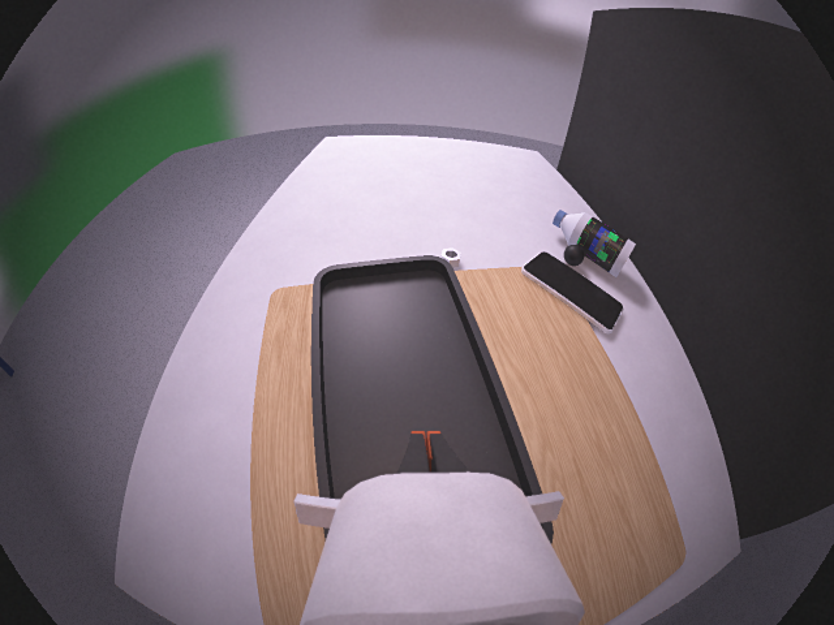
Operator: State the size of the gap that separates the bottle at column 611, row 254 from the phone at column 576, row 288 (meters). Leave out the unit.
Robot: 0.05
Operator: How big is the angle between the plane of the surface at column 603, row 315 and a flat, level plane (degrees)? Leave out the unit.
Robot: 0
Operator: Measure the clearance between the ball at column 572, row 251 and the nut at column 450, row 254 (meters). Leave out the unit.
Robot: 0.17
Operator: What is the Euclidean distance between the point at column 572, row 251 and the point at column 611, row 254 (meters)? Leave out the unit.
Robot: 0.07
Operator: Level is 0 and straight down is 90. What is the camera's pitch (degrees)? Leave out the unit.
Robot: 49
